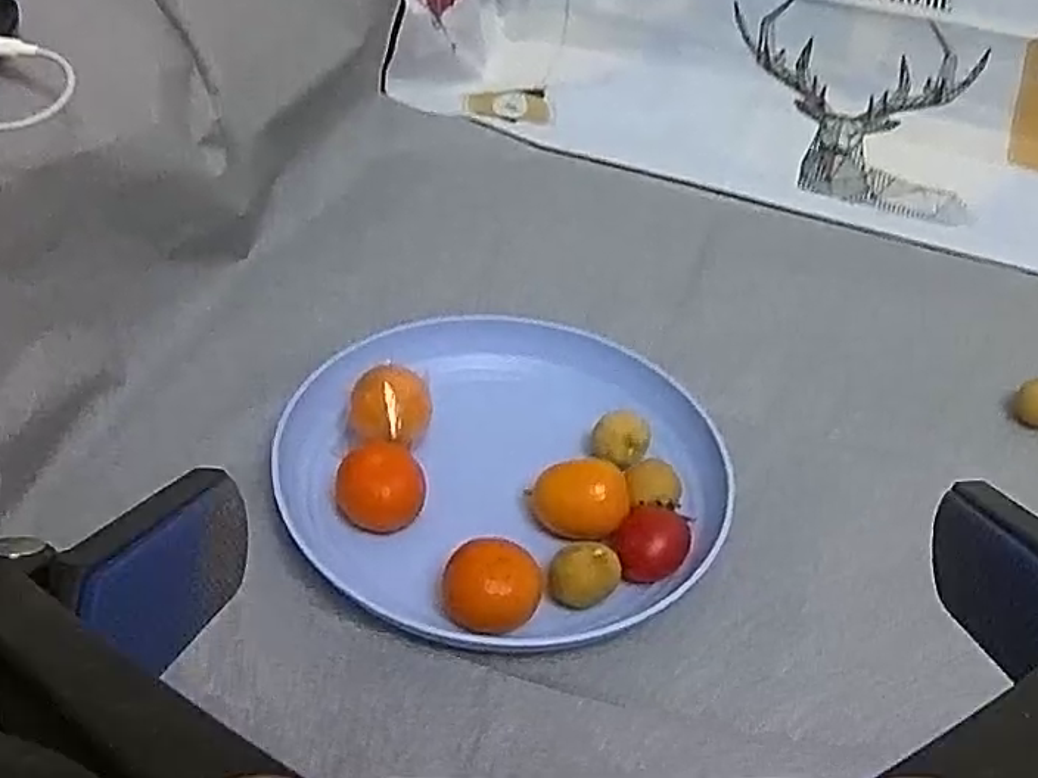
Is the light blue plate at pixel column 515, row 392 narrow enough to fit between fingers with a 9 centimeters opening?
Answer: No.
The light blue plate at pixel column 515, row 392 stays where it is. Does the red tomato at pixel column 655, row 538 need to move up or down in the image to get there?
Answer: Up.
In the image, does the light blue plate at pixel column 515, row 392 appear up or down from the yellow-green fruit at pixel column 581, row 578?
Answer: Up.
